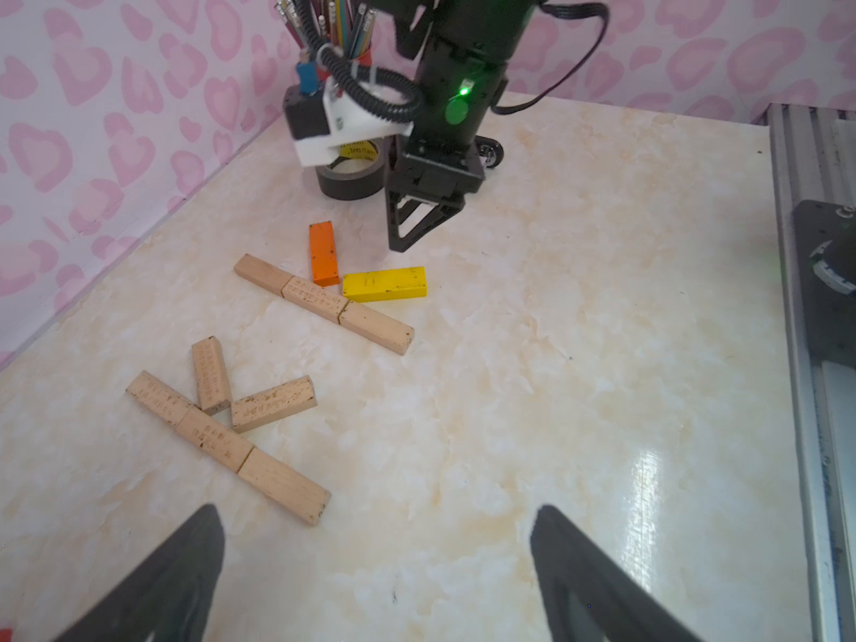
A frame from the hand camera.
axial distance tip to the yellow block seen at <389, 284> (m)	0.295
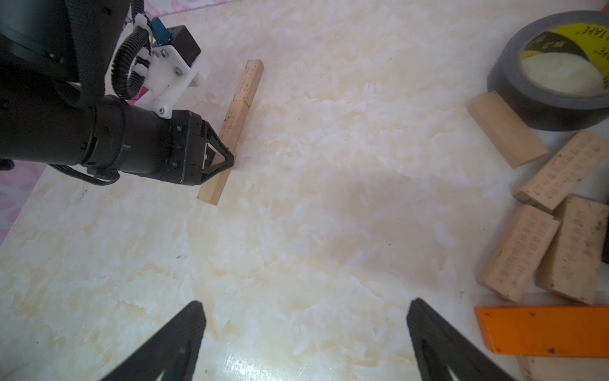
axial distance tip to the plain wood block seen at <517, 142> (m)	0.140
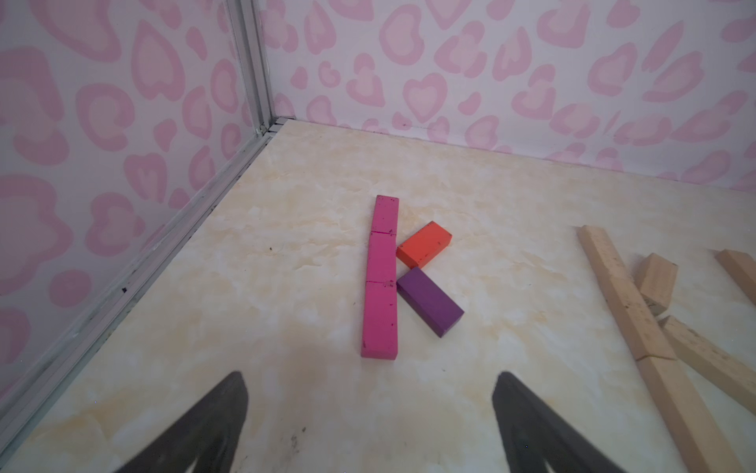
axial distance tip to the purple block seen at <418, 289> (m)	0.135
